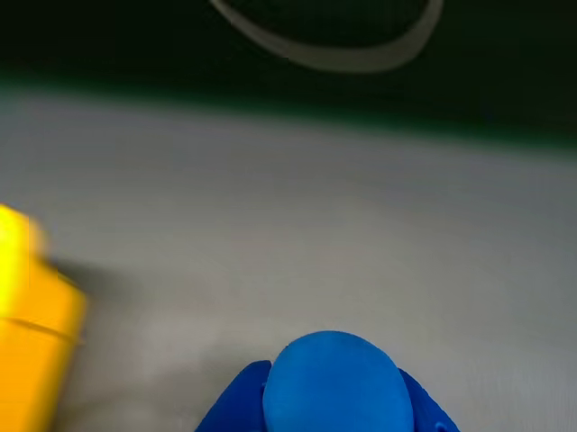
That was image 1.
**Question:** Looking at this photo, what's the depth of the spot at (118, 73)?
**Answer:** About 178mm.

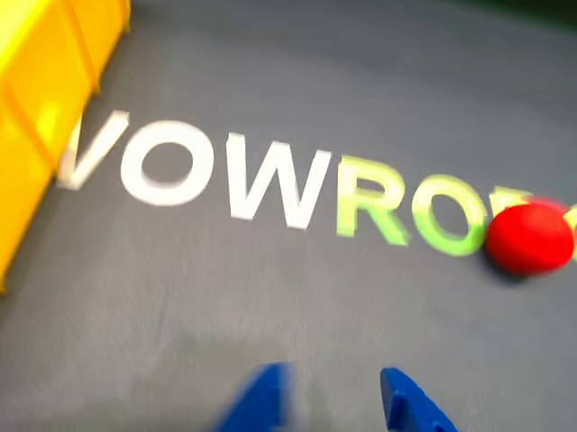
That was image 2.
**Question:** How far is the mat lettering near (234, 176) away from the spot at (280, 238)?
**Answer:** About 41mm.

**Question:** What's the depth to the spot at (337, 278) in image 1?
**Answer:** About 137mm.

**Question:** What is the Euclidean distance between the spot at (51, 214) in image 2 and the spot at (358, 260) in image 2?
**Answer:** About 144mm.

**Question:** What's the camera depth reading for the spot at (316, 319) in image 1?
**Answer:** About 130mm.

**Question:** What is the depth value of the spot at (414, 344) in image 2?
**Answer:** About 143mm.

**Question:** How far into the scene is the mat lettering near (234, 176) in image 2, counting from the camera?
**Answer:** About 162mm.

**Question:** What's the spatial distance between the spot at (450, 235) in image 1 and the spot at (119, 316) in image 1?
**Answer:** About 150mm.

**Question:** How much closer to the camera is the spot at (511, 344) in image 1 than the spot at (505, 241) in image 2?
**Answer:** 26mm.

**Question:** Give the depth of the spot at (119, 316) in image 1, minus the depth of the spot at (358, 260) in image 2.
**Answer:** -28mm.

